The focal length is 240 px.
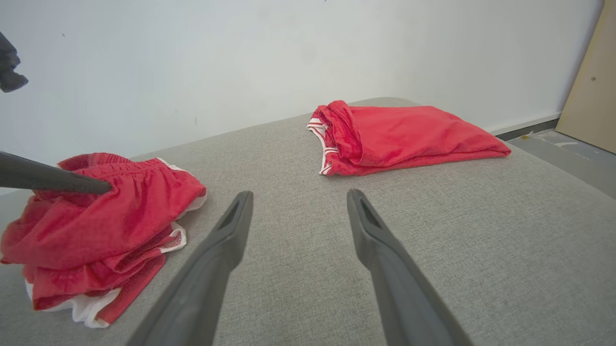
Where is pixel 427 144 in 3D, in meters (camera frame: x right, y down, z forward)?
(0.133, -0.053, 0.264)

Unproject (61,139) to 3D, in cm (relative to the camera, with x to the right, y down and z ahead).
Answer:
(-61.8, -13.0, 55.4)

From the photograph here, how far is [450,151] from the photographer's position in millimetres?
267

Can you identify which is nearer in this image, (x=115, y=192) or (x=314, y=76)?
(x=115, y=192)

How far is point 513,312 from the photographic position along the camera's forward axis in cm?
15.2

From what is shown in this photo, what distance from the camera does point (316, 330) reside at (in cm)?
16.3

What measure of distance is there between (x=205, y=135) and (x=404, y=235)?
1.941 feet

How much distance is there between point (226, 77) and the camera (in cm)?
57.1

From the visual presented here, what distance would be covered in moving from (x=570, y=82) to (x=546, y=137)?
0.652 ft

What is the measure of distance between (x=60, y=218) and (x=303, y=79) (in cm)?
56.4

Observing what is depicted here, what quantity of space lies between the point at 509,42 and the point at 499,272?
815 mm

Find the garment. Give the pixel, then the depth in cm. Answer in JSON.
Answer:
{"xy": [120, 211], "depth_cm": 19.6}

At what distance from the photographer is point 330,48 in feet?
1.91

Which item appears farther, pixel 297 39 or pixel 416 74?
pixel 416 74

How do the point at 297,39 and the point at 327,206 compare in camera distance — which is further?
the point at 297,39

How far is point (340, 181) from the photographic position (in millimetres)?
269

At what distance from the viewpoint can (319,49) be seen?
1.900 ft

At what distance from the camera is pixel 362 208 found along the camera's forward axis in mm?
97
